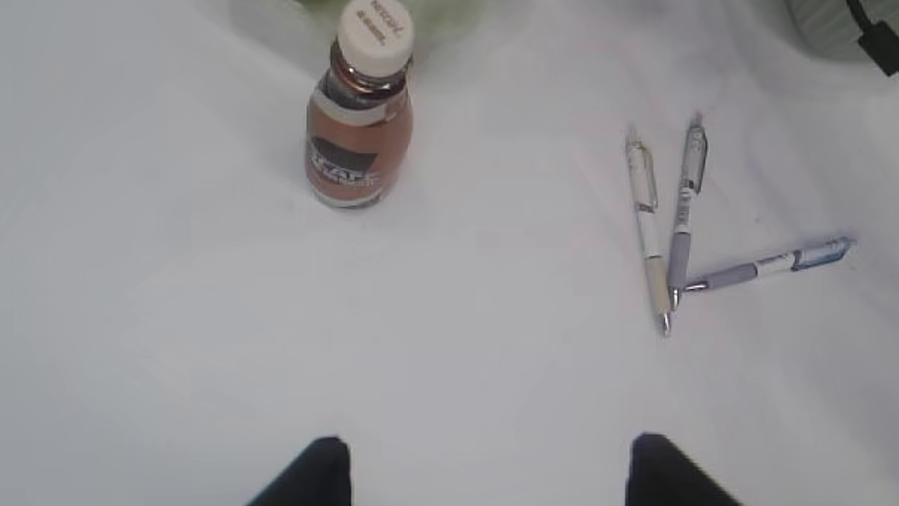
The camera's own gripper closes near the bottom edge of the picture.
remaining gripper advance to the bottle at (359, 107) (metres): 0.258
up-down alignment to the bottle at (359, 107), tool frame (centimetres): up: 3.1
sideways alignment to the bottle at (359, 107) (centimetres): left: 6.0
